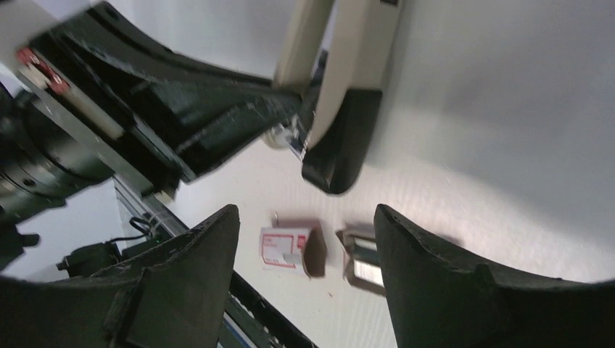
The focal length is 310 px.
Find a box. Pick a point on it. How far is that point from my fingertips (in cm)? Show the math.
Where the fingertips would meet: at (306, 210), depth ≈ 14.9 cm
Box: at (293, 246), depth ≈ 24.7 cm
Forward = object depth - fingertip depth = 24.7 - 14.9 = 9.8 cm
Right of the fingertips ≈ -1.2 cm
Down from the fingertips ≈ 4.0 cm
Straight-line distance = √(forward² + right² + down²) = √(9.8² + (-1.2)² + 4.0²) = 10.7 cm
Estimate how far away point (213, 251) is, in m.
0.108
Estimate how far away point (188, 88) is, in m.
0.169
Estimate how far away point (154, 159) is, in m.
0.179
